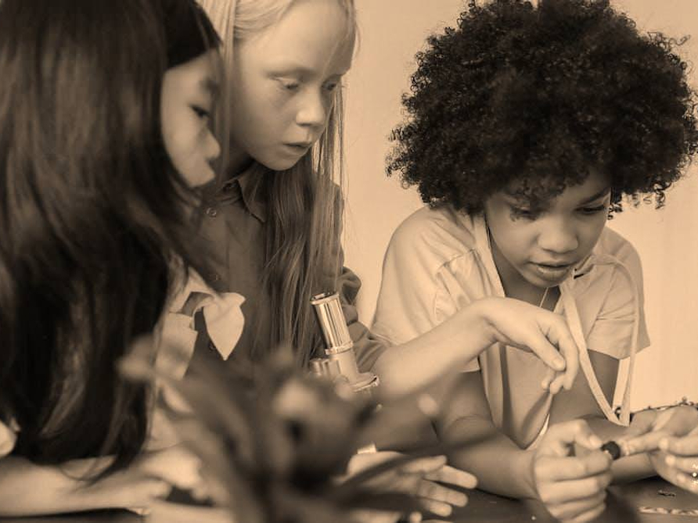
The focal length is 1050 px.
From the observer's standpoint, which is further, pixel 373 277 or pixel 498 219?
pixel 373 277

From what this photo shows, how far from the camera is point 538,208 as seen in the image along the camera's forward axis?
1.22 m

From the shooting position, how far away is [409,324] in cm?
136

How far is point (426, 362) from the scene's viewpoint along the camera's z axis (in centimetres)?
117

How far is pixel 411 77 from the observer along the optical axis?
1.41m

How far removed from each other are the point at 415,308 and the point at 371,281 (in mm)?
2689

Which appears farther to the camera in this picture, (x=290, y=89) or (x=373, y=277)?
(x=373, y=277)

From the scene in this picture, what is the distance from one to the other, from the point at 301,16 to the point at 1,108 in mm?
367

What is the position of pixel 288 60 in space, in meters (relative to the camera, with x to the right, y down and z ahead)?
(-0.07, -0.22, 1.15)

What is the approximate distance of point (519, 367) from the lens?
1369 mm

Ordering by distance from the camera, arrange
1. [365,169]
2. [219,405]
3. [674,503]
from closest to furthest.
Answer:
1. [219,405]
2. [674,503]
3. [365,169]

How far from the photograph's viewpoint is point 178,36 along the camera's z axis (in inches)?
39.7

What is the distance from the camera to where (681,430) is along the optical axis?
949 millimetres

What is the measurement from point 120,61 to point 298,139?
281 millimetres

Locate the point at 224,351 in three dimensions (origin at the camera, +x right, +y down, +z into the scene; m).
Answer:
(-0.13, 0.09, 1.11)

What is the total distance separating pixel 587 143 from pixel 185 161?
0.49 meters

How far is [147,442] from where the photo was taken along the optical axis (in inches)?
38.6

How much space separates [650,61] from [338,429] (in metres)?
0.92

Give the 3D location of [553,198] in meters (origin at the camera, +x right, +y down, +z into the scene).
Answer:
(0.24, -0.07, 1.20)

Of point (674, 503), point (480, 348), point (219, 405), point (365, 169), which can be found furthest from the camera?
point (365, 169)

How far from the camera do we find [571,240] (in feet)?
3.96

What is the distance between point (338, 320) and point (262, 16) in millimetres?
377
